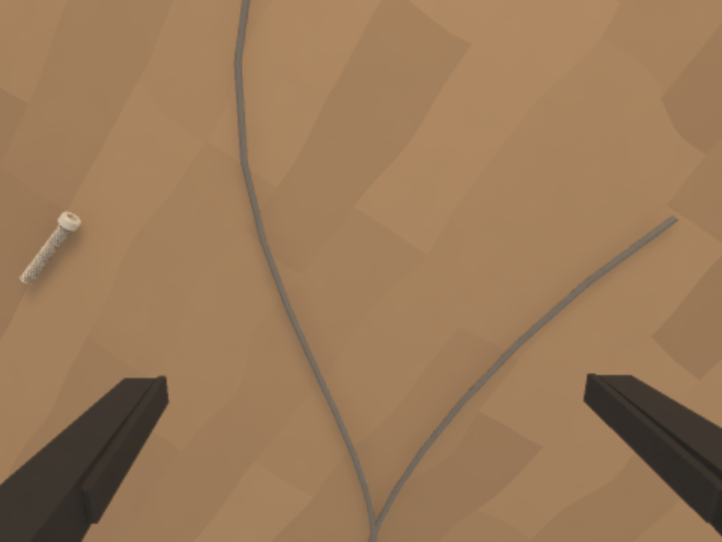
Query: What is the distance between the camera and the bolt seen at (51,246)?
Result: 22.0 centimeters
Query: Estimate how far from the lens pixel (124,29) is.
Result: 20.2 centimeters
Query: How far is the bolt seen at (51,246) from pixel (388,77)?
Result: 18.2 centimeters
Query: Pixel (707,119) is less than 54 centimeters from camera, true?
Result: Yes
Query: How far apart are pixel (26,362) and pixel (209,173) in real space, point to point?
Result: 15.1 centimeters
